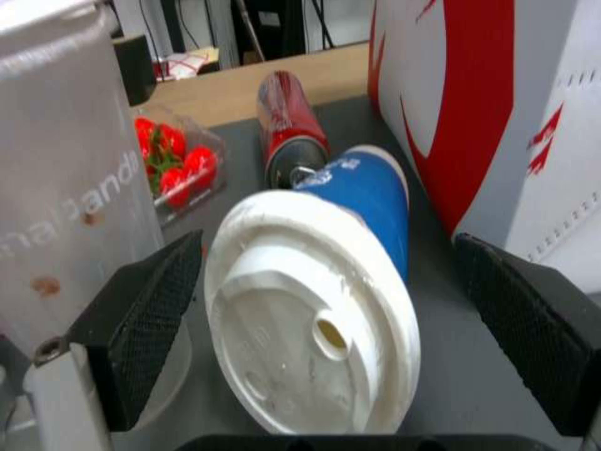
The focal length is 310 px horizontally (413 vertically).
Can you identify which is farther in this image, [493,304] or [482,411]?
[482,411]

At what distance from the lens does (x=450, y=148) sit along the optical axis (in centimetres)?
18.4

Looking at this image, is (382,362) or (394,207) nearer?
(382,362)

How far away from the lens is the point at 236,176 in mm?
317

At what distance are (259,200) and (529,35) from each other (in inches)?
4.67

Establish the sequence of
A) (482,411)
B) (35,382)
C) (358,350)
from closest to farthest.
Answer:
(35,382) → (358,350) → (482,411)

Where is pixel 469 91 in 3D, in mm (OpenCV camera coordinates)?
(89, -53, 160)

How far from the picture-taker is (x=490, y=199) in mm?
156

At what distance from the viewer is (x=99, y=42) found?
0.098m

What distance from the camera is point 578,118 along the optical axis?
0.123 meters

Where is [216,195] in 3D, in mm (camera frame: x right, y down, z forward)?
(-82, -22, 296)

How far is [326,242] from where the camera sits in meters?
0.095

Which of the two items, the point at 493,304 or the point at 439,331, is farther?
the point at 439,331

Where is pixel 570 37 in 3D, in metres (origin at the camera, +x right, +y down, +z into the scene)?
(0.096, -0.051, 0.108)

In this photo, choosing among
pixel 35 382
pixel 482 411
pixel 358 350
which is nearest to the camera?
pixel 35 382

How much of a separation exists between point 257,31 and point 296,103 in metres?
2.423

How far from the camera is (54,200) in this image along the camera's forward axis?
9.6 centimetres

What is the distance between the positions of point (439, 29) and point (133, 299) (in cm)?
18.7

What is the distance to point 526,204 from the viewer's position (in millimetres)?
139

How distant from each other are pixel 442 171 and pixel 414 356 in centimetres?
12.4

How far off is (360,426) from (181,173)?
0.231 m

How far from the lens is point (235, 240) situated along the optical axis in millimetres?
112

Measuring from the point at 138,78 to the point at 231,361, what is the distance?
0.530 metres
